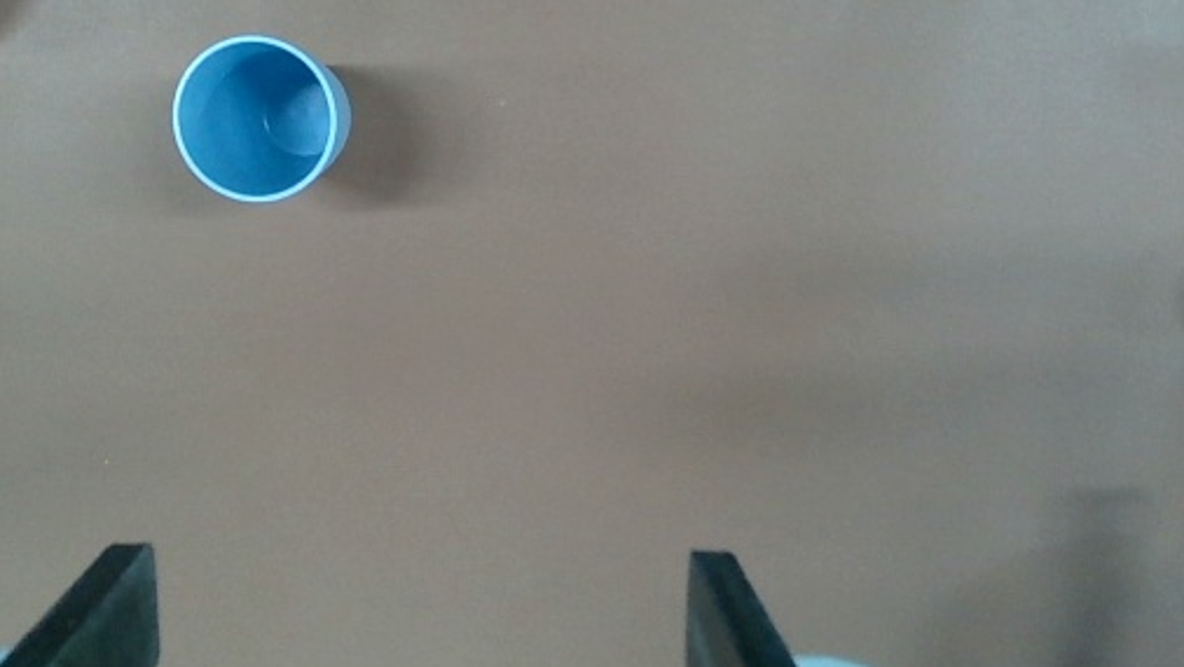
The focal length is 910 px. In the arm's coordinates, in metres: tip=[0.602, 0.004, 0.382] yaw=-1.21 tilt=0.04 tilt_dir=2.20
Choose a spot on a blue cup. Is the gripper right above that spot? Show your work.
Blue cup: pixel (258, 108)
Where the gripper would land: (489, 260)
Gap right in the picture ≈ -0.131 m
Gap up in the picture ≈ 0.092 m
Picture right, in the arm's axes = (cos(yaw), sin(yaw)) = (cos(-1.21), sin(-1.21)) = (0.353, -0.936)
Picture up, in the arm's axes = (-sin(yaw), cos(yaw)) = (0.936, 0.353)
Move = gap right × picture right + gap up × picture up = -0.131 × (0.353, -0.936) + 0.092 × (0.936, 0.353) = (0.040, 0.155) m
Target = tip + move = (0.602, 0.004) + (0.040, 0.155) = (0.642, 0.159) m
Length of the move = √(0.040² + 0.155²) = 0.160 m
Lined up (within 0.02 m)? 0.160 ≥ 0.02, so no
